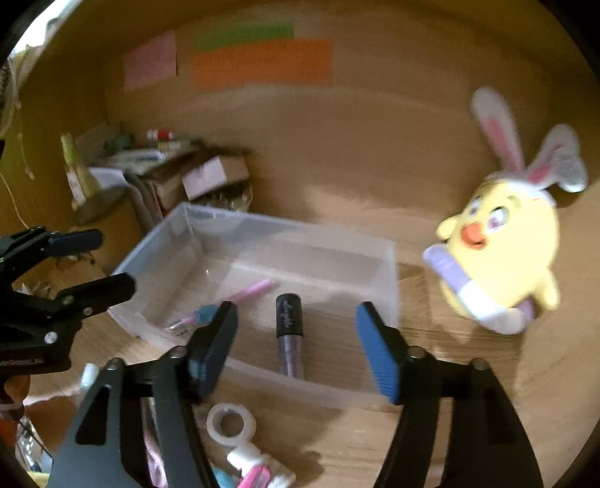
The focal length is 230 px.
[request] How far apart, point to point, are pixel (138, 97) and pixel (319, 270)? Use cm.
[reply] The actual distance between pixel (138, 97) and pixel (319, 270) is close to 44.3 cm.
[request] Compare the depth of pixel (167, 324) and pixel (148, 335); which is closer to the camera?
[reply] Pixel (167, 324) and pixel (148, 335) differ in depth, and the closer of them is pixel (148, 335).
[request] Depth estimate for pixel (333, 261), please. Use cm.
[reply] In this image, the depth of pixel (333, 261) is roughly 26.1 cm.
[request] does the camera sit more than 54 cm from pixel (319, 270)
[reply] No.
[request] What is the direct line distance between pixel (170, 250) and pixel (408, 152)? Use cm.
[reply] Taking depth into account, pixel (170, 250) and pixel (408, 152) are 32.8 cm apart.
[request] Pixel (408, 152) is how far from the camera? Use cm.
[reply] The estimated depth of pixel (408, 152) from the camera is 25.6 cm.
[request] Estimate how far pixel (333, 261) lies from pixel (167, 324) in the physical scene. Use cm.
[reply] Measured point to point, pixel (167, 324) and pixel (333, 261) are 20.5 cm apart.
[request] What distance is pixel (138, 97) from the camera at? Use cm.
[reply] Pixel (138, 97) has a depth from the camera of 28.4 cm.
